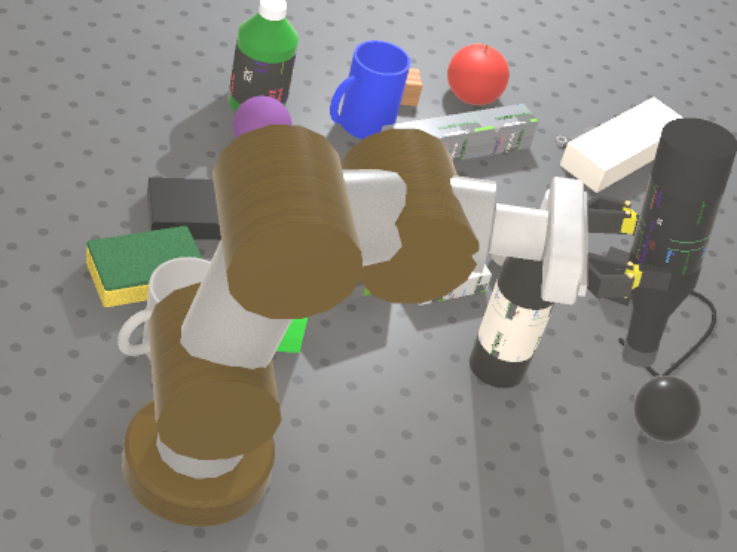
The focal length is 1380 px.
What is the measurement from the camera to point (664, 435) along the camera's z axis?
1.338 meters

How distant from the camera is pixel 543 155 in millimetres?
1671

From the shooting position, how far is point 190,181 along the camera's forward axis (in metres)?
1.478

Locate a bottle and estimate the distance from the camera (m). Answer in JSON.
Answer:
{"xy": [263, 55], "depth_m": 1.550}

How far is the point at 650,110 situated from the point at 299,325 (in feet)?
2.048

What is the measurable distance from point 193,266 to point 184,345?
0.733ft

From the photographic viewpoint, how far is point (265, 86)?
158.0 cm

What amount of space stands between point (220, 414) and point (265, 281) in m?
0.154

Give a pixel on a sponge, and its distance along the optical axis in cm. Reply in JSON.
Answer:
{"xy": [134, 261], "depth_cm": 137.0}

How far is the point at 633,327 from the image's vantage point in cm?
118.8

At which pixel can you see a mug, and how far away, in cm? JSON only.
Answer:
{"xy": [372, 88], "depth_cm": 157.5}

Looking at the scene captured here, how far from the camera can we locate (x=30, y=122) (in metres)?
1.535

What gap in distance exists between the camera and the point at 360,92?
5.202 ft

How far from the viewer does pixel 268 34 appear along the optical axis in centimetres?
154.5

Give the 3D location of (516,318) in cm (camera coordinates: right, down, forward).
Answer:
(14.1, 4.1, 131.5)

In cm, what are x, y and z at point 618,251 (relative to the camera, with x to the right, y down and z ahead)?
(27.7, -2.7, 151.9)

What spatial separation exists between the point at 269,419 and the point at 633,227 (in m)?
0.348

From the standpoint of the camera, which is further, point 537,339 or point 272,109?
point 272,109
